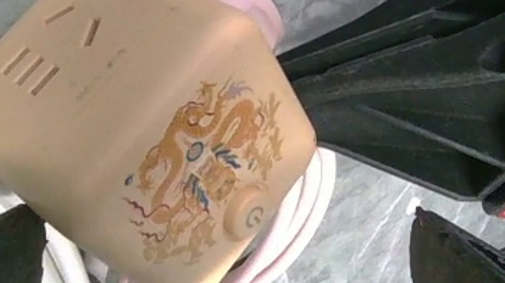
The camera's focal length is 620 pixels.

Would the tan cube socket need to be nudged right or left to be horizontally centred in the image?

right

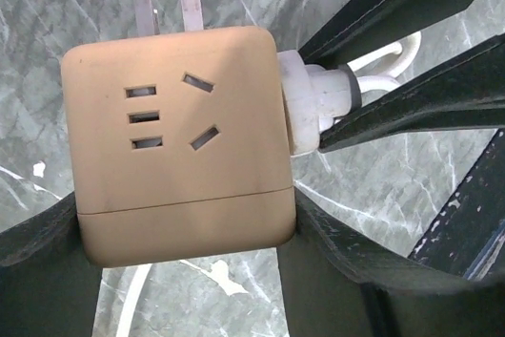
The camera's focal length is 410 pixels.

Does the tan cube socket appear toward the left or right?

left

